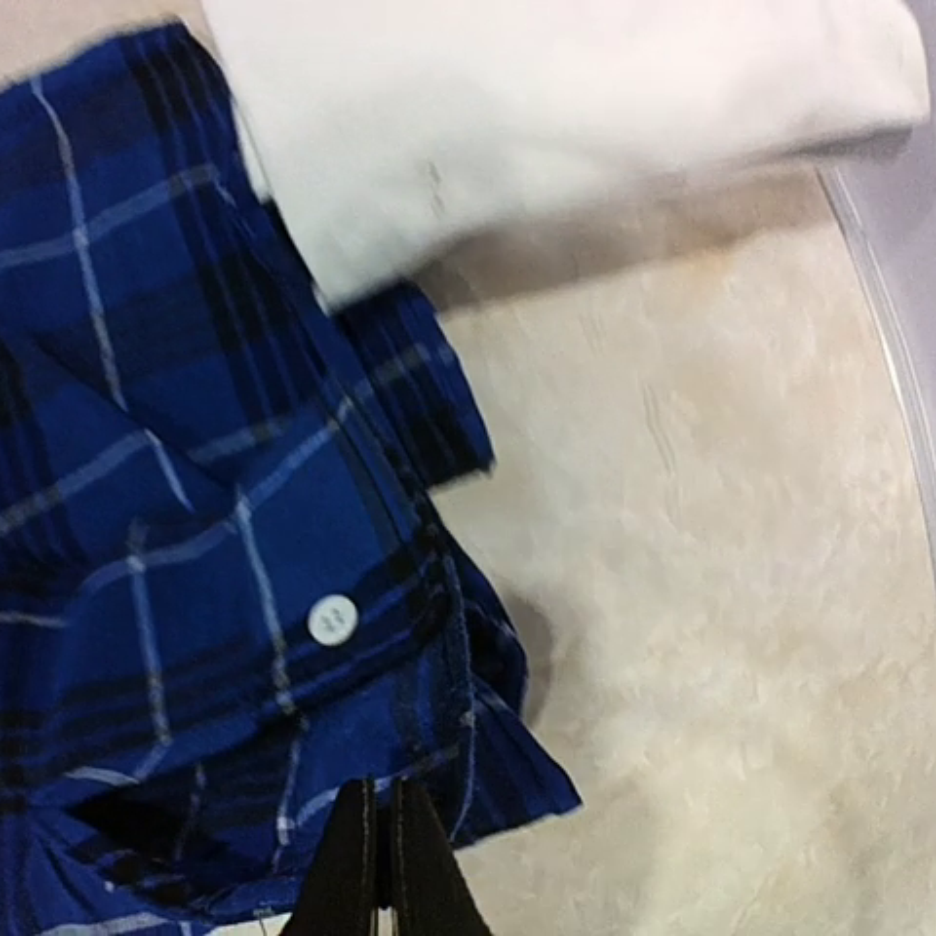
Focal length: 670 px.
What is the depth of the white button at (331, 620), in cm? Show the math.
Actual span ~ 1.7 cm
Edges: (314, 638), (352, 601)
Span in pixels = sqrt((352 - 314)**2 + (638 - 601)**2) = 53 px
Distance from the camera = focal length * actual span / span in pixels = 670 * 1.7 / 53 = 21.5 cm
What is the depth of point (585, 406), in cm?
24.0
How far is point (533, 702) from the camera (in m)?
0.222
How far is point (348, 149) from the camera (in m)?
0.186
